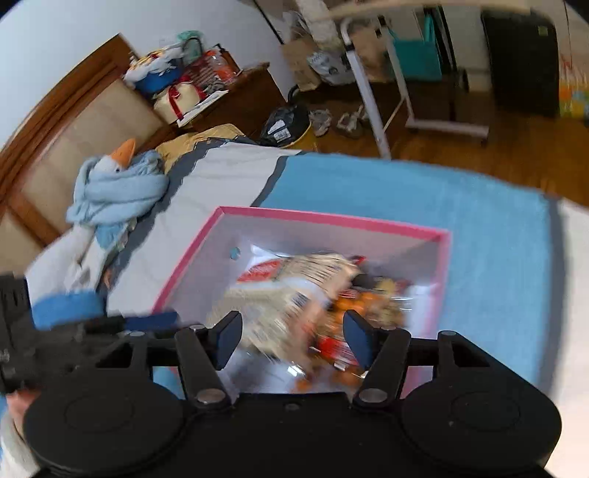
1. what's the gap in depth from the point at (405, 216) to the point at (237, 181)
25.8 cm
2. How much farther away does the point at (262, 135) sit than the point at (425, 267)?
77.0 cm
3. I wonder if the point at (169, 57) is further away from the camera than the point at (458, 87). (Y/N)
N
4. Estimate depth: the point at (442, 141).
97.1 cm
5. Please estimate how far the point at (262, 135) lies from the point at (442, 141).
76.4 cm
